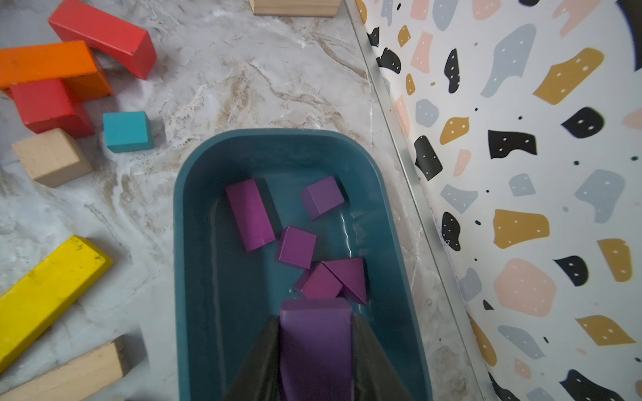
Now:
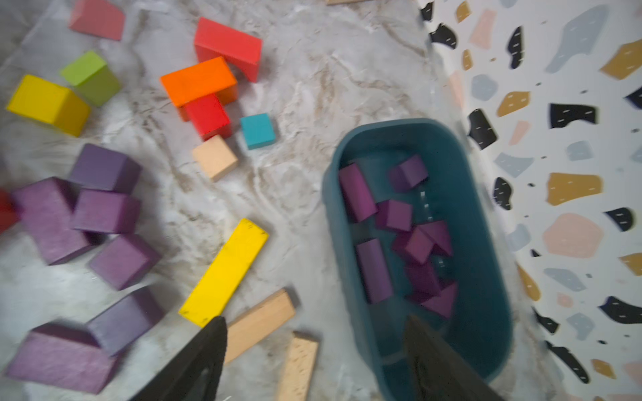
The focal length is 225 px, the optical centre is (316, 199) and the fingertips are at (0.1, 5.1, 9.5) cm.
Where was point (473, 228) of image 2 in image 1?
[389, 268]
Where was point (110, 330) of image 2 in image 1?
out of view
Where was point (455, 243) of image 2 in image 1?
[373, 287]
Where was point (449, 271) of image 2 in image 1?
[368, 322]
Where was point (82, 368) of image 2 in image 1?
out of view
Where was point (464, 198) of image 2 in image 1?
[384, 231]
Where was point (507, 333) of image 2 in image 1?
out of view
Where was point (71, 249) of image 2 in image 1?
out of view
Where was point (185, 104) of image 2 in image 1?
[12, 86]
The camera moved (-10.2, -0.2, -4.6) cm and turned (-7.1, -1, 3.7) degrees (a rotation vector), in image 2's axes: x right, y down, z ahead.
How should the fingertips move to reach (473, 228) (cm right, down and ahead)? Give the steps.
Same point in image 1: (389, 268)
Lens distortion: small
Without the rotation = (389, 268) rotated by (7.1, 1, -3.7) degrees = (395, 234)
Parallax in x = 395 - 473 = -78 px
Pixels from centre = 395 - 316 = 79 px
Depth = (focal length · move right - pixels from centre · move ahead) / parallax = (225 · (-10.2) - 79 · (-4.6)) / (-78) = (-2295 - (-363.4)) / (-78) = -1931.6 / (-78) = 24.8 cm
Right of the camera ≈ 17.3 cm
Down from the camera ≈ 3.0 cm
From the fingertips = (right, down, depth) - fingertips = (17.3, 3.0, 24.8) - (0.1, 5.1, 9.5) = (17.2, -2.1, 15.3) cm
If I closed now, would that point be between the fingertips? no
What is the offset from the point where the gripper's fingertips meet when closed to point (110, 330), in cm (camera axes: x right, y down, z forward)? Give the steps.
Same point in image 1: out of view, so can't triangulate
Estimated depth ≈ 16.0 cm
Right of the camera ≈ -14.7 cm
Down from the camera ≈ 8.8 cm
From the fingertips = (right, down, depth) - fingertips = (-14.7, 8.8, 16.0) - (0.1, 5.1, 9.5) = (-14.8, 3.7, 6.5) cm
If I closed now, would that point be between the fingertips? no
